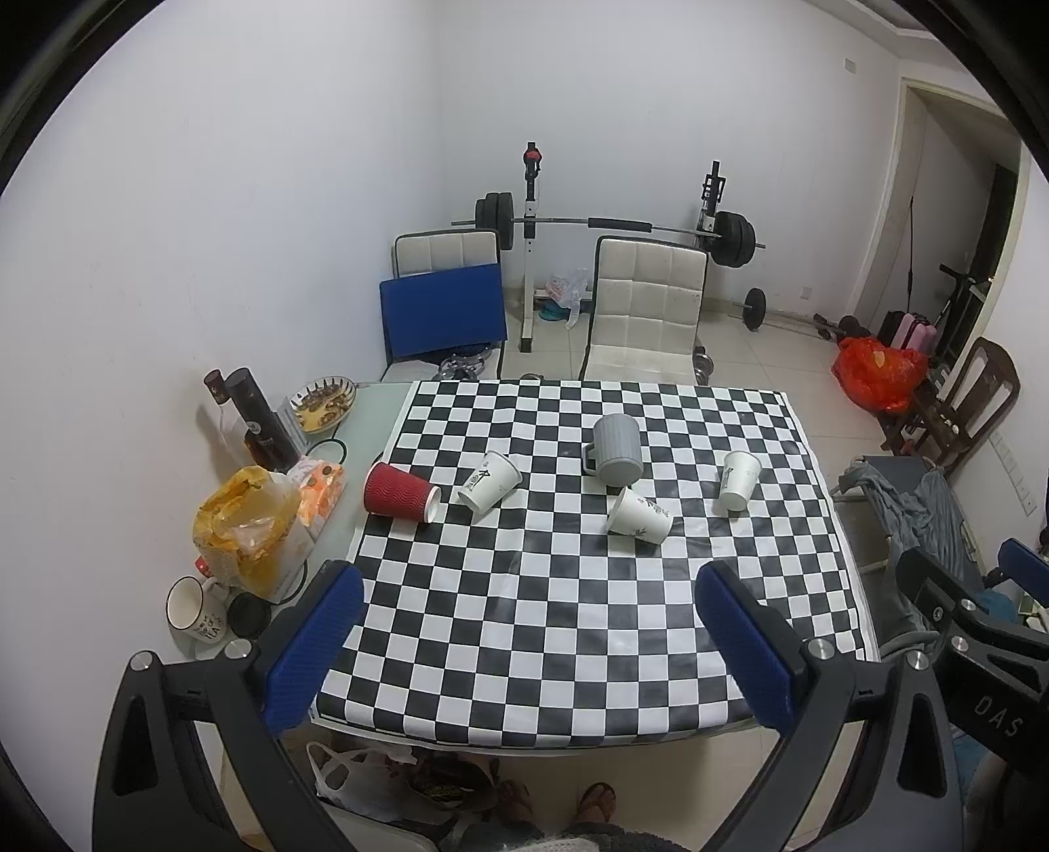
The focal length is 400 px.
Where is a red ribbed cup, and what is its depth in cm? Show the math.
Position in the image: (401, 493)
Opposite edges: (398, 518), (407, 471)
Size in pixels = √((407 − 398)² + (518 − 471)²) = 48 px
Actual size ≈ 7.7 cm
Depth = focal length × actual size / size in pixels = 400 × 7.7 / 48 = 64.2 cm
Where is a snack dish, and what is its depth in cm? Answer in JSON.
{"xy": [324, 403], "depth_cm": 83.3}
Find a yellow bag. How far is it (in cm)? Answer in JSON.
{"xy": [246, 524], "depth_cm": 40.0}
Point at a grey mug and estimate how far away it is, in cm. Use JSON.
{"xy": [617, 450], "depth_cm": 64.9}
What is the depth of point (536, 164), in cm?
171.0
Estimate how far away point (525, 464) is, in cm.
73.0
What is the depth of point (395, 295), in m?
1.327
